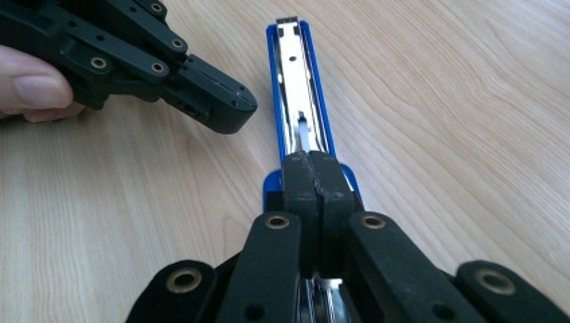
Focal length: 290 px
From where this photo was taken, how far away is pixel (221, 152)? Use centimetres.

Close to 17.6 cm.

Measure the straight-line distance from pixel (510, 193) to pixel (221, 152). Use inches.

My estimate is 6.2 in.

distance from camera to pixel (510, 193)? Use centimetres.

15.0 cm or so.

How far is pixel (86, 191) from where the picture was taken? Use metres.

Depth: 0.171 m.

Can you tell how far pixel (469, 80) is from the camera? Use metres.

About 0.186 m.

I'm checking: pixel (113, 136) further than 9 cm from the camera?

Yes.

